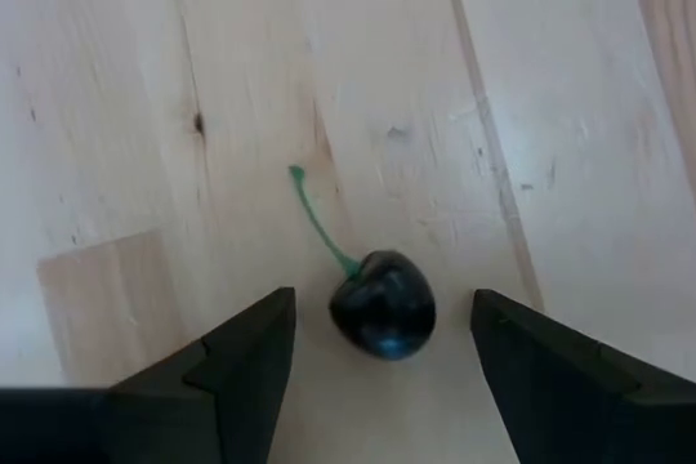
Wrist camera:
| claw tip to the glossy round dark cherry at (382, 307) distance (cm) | 0.7 |
